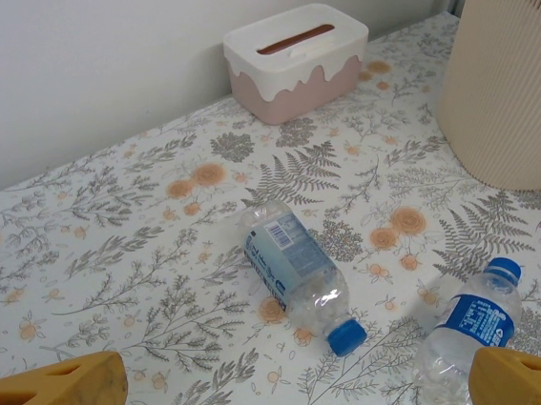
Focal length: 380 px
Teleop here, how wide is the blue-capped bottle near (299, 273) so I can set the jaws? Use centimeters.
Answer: approximately 6.0 cm
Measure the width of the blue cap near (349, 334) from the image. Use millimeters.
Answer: approximately 21 mm
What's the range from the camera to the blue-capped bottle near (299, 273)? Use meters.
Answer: approximately 0.333 m
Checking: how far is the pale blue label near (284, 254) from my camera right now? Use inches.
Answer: approximately 13.5 in
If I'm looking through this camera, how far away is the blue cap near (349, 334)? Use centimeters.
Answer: approximately 31.7 cm
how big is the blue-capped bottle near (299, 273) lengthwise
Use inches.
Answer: approximately 6.8 in
